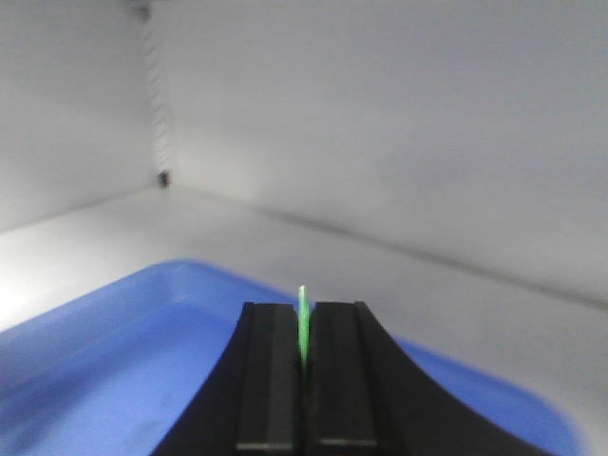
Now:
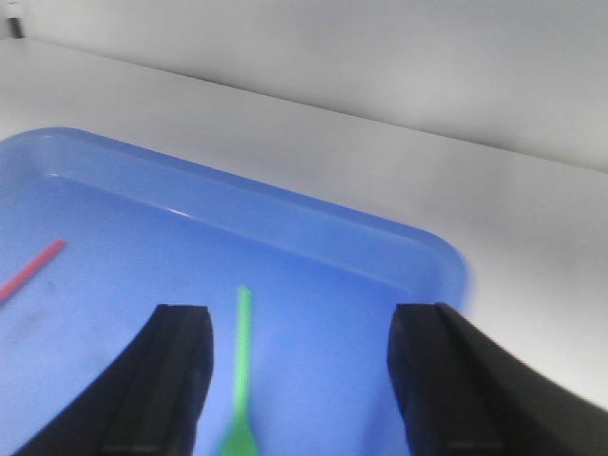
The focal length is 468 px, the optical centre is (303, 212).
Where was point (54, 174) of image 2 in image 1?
[181, 299]
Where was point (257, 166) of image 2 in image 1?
hidden
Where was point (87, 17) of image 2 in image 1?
[222, 172]
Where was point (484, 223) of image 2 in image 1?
[588, 384]
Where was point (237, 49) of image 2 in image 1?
[342, 201]
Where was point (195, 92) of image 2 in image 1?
[302, 235]
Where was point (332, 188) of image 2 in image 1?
[424, 332]
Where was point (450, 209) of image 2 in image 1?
[550, 366]
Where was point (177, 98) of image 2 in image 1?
[286, 239]
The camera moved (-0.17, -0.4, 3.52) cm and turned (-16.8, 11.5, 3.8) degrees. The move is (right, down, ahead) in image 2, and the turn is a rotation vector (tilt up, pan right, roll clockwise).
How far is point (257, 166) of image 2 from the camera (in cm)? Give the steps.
Same point in image 1: hidden, so can't triangulate
Depth ≈ 36.6 cm
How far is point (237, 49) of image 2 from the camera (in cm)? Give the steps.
Same point in image 1: (342, 201)
Lens distortion: small
With the camera's turn undone = (342, 201) rotated by (16.8, -11.5, -3.8) degrees = (241, 58)
Parallax in y = 58 − 49 = 9 px, too small to triangulate
Depth ≈ 46.6 cm
